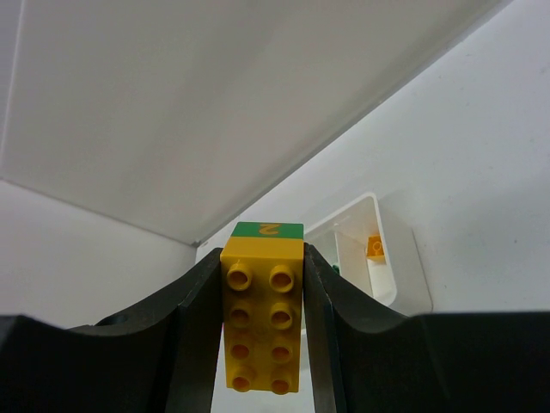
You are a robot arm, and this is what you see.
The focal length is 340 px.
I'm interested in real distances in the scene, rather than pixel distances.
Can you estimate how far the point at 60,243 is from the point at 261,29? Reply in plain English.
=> Roughly 30 in in a straight line.
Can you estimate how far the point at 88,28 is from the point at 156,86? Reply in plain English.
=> Roughly 5 in in a straight line.
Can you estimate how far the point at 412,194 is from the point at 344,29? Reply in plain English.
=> Roughly 11 in in a straight line.
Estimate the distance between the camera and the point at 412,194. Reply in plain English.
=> About 19 in.
